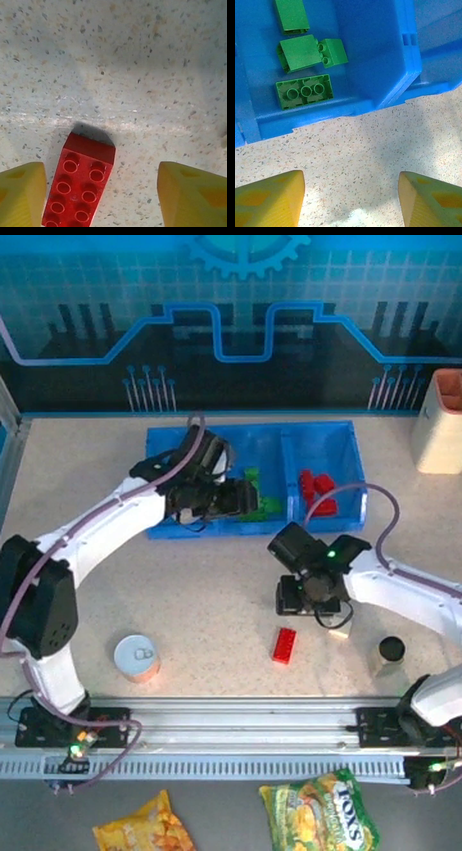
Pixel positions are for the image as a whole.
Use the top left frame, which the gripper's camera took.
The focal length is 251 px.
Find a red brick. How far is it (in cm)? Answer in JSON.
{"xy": [81, 188], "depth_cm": 15.1}
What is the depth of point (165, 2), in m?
0.133
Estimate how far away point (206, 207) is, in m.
0.060
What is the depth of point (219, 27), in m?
0.133
